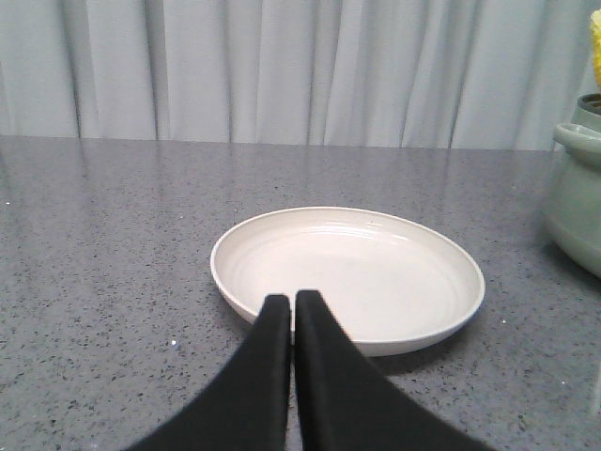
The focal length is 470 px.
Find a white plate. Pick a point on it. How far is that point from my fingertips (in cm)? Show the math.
Where the fingertips would meet: at (291, 322), depth ≈ 12.0 cm
White plate: at (397, 284), depth ≈ 35.8 cm
Forward = object depth - fingertip depth = 35.8 - 12.0 = 23.8 cm
Right of the fingertips ≈ 8.2 cm
Down from the fingertips ≈ 3.0 cm
Distance = sqrt(forward^2 + right^2 + down^2) = sqrt(23.8^2 + 8.2^2 + 3.0^2) = 25.4 cm
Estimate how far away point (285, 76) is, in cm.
73.7
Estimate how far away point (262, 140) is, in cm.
77.7
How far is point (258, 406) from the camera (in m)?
0.070
